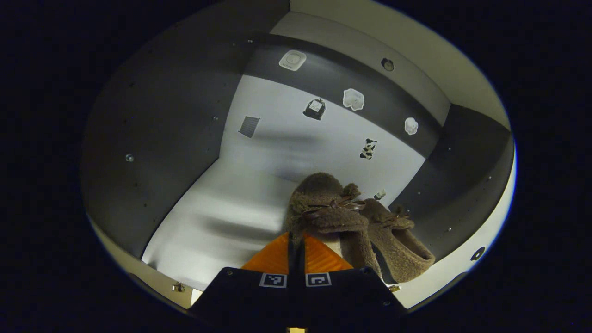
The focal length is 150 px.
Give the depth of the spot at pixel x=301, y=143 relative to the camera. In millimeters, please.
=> Roughly 266 millimeters from the viewpoint.
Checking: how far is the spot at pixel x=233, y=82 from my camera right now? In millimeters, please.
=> 181 millimeters from the camera.
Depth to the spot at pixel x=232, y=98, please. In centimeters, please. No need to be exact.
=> 21 centimeters.
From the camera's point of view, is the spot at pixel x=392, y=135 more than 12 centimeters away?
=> Yes.
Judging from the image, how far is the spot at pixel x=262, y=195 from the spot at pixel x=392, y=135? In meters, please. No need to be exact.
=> Looks like 0.28 meters.
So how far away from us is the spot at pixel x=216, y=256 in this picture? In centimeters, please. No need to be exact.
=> Maybe 11 centimeters.
